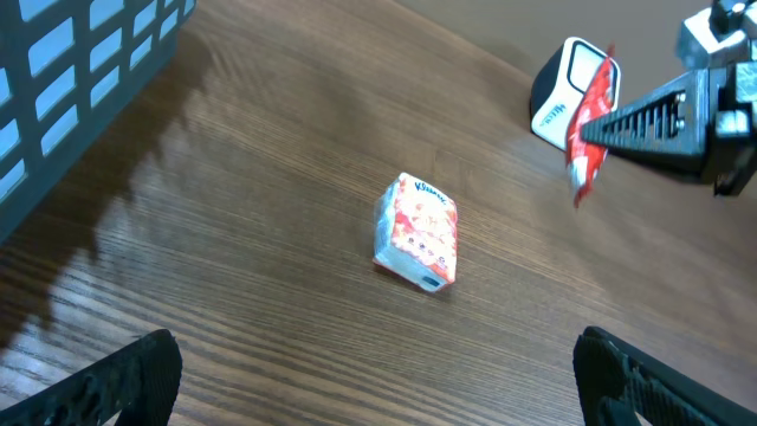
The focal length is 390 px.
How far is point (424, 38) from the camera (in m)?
0.505
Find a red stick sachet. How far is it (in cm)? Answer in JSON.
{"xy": [584, 154], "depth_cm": 29.2}
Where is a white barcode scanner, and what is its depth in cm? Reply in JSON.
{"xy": [565, 75], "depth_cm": 45.0}
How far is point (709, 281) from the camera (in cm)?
45.0
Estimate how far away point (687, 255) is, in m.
0.464
